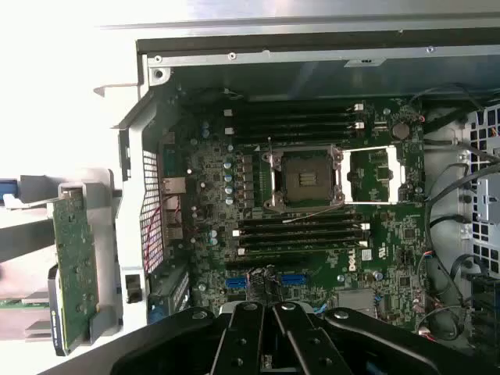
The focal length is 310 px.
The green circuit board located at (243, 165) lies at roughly 14.0 inches from the camera.
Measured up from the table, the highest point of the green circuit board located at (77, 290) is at 3.1 inches.
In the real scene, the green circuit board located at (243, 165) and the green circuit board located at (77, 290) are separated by 8.7 inches, point to point.
